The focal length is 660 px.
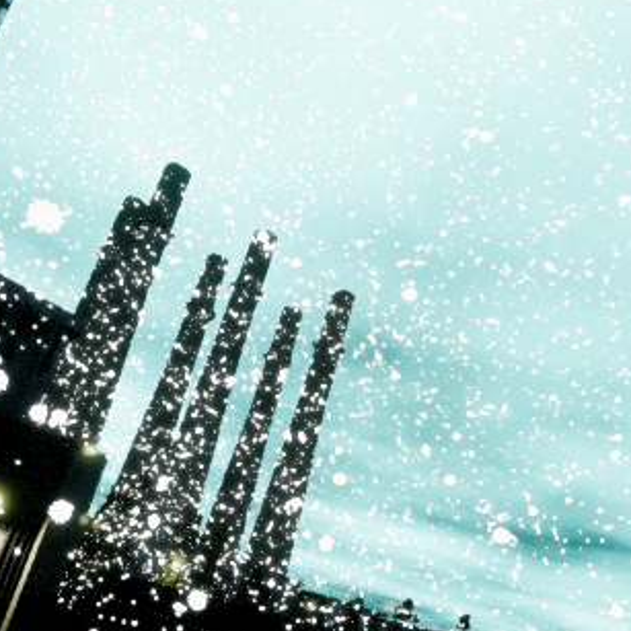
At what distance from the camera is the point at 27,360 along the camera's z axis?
31.9 m

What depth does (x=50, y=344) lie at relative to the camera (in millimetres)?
32407

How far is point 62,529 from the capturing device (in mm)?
15593

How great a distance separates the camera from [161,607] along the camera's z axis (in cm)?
2381

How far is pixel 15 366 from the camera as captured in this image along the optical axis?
31.4 metres

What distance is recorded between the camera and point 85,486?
16264mm
